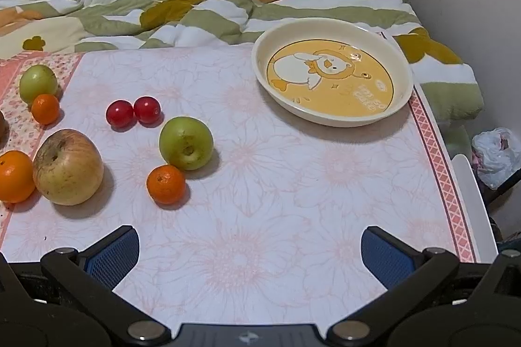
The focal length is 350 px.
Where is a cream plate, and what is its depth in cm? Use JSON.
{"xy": [332, 73], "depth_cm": 42.8}
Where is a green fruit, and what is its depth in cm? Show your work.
Pixel: (186, 142)
Edge pixels: (159, 143), (213, 143)
Size in the image = 213 − 159 = 54 px
Actual size ≈ 5.0 cm
Depth = focal length × actual size ÷ size in the image = 350 × 5.0 ÷ 54 = 32.4 cm
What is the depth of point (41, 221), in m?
0.30
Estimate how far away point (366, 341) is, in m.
0.05
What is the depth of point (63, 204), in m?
0.29
